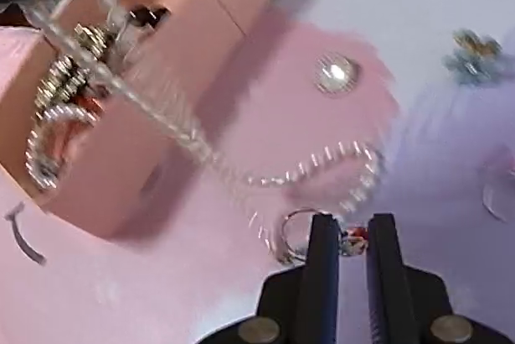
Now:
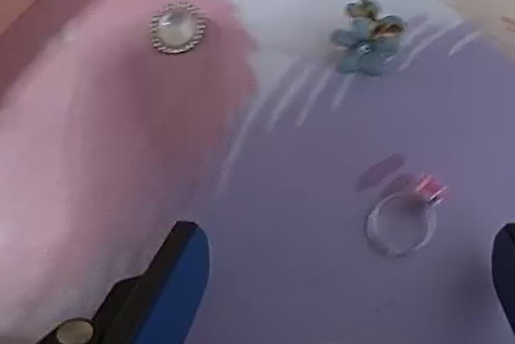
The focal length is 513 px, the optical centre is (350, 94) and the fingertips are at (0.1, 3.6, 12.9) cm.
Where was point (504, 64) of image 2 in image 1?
out of view
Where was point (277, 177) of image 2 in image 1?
[420, 174]
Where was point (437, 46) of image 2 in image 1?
out of view
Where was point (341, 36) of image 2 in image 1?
[449, 60]
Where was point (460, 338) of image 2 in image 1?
out of view
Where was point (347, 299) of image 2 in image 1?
[473, 254]
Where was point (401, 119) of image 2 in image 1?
[507, 117]
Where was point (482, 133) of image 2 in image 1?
out of view
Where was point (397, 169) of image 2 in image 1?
[503, 155]
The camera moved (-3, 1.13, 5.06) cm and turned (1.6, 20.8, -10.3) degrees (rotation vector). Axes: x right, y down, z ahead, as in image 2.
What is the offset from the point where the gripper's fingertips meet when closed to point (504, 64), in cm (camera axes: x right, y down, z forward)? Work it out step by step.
Match in image 1: out of view, so can't triangulate
Estimated depth: about 16.8 cm
Right of the camera: about 5.2 cm
Down from the camera: about -1.0 cm
Offset = (right, down, depth) - fingertips = (5.2, -1.0, 16.8) - (0.1, 3.6, 12.9) = (5.1, -4.6, 3.9) cm
If I closed now, would that point be between the fingertips? no
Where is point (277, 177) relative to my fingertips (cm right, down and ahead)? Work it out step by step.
Match in image 1: (420, 174)
Lens distortion: small
With the camera's turn undone = (420, 174) rotated by (-1.6, -20.8, 10.3) degrees = (215, 185)
Shift in x = 215 - 277 = -62 px
Pixels from centre = 215 - 350 = -135 px
Depth = (focal length * move right - pixels from centre * move ahead) / shift = (513 * (-3) - (-135) * 5.06) / (-62) = (-1539 - (-683.1)) / (-62) = -855.9 / (-62) = 13.8 cm
Right of the camera = (x - centre x) * depth / focal length = (277 - 350) * 13.8 / 513 = -2.0 cm
Down from the camera = (y - centre y) * depth / focal length = (177 - 94) * 13.8 / 513 = 2.2 cm
Offset = (right, down, depth) - fingertips = (-2.0, 2.2, 13.8) - (0.1, 3.6, 12.9) = (-2.1, -1.4, 0.9) cm
If I closed now, would that point be between the fingertips? maybe
